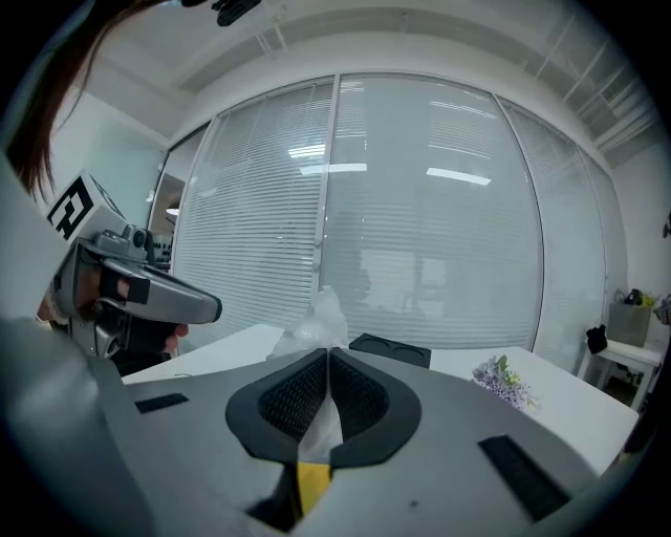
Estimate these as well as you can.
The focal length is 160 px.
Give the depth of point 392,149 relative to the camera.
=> 57.2 centimetres.
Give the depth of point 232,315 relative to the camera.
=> 68.6 centimetres.
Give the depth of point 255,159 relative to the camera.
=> 71.4 centimetres.
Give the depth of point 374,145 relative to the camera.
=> 58.7 centimetres.
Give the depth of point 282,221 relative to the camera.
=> 65.5 centimetres.
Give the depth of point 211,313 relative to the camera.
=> 10.8 centimetres.
